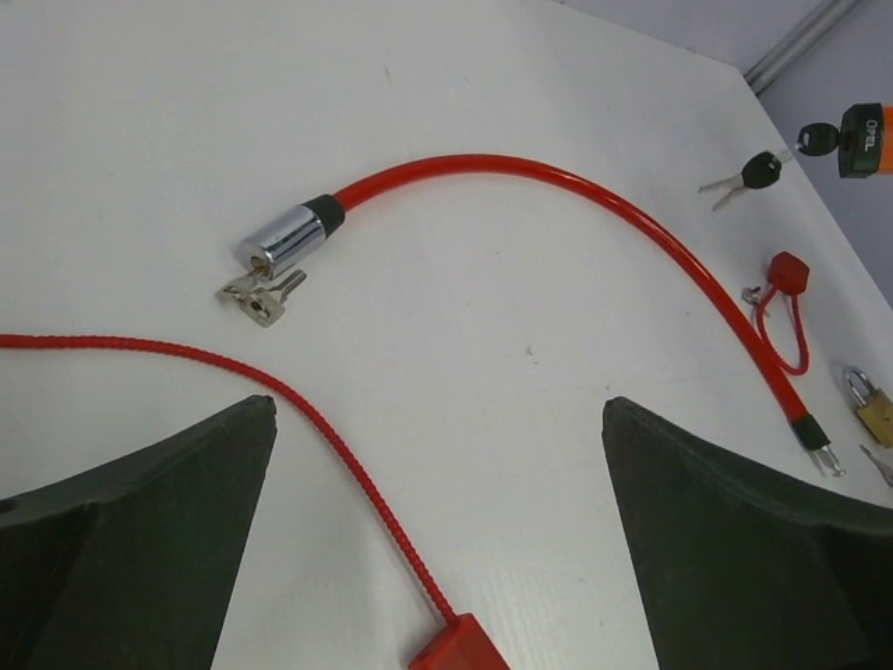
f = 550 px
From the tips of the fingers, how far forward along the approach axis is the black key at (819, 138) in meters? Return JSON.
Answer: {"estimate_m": 0.254}
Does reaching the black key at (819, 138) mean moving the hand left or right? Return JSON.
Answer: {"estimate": "right"}
